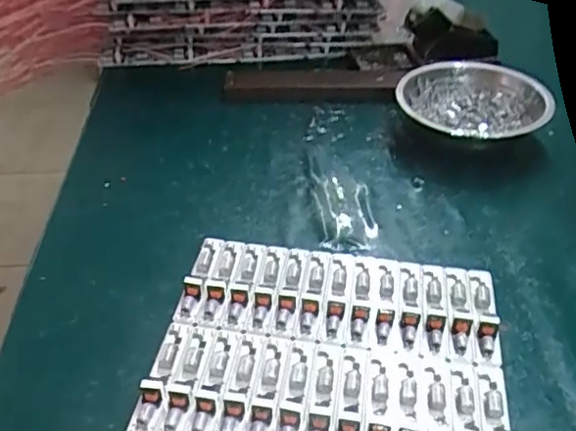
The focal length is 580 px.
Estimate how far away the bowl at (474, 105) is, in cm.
50.4
